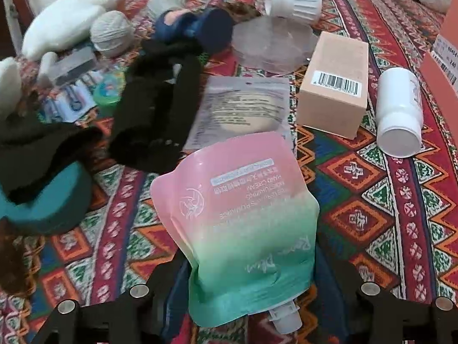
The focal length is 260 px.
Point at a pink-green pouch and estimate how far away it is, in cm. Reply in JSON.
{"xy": [246, 230], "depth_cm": 9.6}
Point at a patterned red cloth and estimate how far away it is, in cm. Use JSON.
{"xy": [409, 192], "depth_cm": 18.5}
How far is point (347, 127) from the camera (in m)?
0.205
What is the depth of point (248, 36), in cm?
28.4
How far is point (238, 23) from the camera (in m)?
0.297
